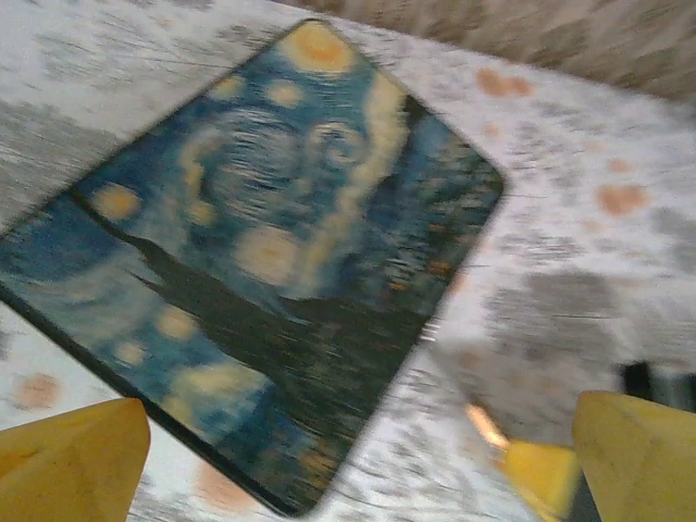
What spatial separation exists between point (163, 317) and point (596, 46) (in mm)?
559

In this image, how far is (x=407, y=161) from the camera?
0.860 feet

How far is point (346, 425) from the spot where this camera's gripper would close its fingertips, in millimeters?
108

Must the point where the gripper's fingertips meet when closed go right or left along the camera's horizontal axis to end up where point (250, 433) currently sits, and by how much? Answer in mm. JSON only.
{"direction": "left", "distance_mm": 45}

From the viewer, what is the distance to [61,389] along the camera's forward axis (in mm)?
232

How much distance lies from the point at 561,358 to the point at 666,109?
0.430m

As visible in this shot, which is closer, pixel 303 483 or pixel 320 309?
pixel 303 483

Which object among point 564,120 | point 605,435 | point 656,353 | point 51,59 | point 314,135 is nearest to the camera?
point 605,435

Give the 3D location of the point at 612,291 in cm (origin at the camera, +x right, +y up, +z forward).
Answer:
(25.2, -2.9, 40.5)

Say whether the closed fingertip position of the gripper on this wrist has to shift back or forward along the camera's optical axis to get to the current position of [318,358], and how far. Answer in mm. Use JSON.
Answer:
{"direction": "forward", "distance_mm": 106}

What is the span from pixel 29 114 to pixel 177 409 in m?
0.239

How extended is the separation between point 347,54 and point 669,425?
10.61 inches

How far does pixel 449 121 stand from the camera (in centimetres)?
41.3

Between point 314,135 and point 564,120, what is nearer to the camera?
point 314,135

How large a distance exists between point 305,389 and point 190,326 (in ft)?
0.191

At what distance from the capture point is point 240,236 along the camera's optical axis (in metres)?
0.208

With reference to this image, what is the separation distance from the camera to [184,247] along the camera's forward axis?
0.646 feet

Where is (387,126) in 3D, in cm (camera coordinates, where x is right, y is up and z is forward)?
(2.3, 8.5, 26.7)

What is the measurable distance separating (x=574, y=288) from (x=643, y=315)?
0.276 ft

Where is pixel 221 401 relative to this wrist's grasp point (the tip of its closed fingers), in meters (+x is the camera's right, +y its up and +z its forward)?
(-0.057, -0.025, 0.086)

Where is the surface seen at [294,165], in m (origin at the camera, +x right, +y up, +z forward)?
(-0.032, 0.053, 0.233)

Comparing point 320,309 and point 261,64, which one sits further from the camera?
point 261,64

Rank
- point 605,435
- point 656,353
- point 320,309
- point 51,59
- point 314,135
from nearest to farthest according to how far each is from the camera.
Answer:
point 605,435 → point 320,309 → point 314,135 → point 51,59 → point 656,353

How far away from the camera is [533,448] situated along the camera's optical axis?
229mm

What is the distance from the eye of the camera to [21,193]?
0.261m

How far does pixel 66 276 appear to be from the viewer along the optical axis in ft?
0.577

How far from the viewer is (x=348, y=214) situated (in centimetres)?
23.4
